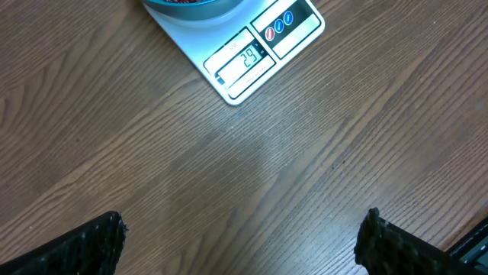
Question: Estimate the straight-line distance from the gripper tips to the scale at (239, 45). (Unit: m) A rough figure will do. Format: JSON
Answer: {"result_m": 0.24}

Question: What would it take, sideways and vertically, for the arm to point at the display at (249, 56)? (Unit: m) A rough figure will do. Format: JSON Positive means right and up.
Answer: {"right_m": 0.01, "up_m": 0.03}

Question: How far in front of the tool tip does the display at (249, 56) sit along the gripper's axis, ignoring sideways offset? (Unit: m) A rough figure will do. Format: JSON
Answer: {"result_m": 0.23}

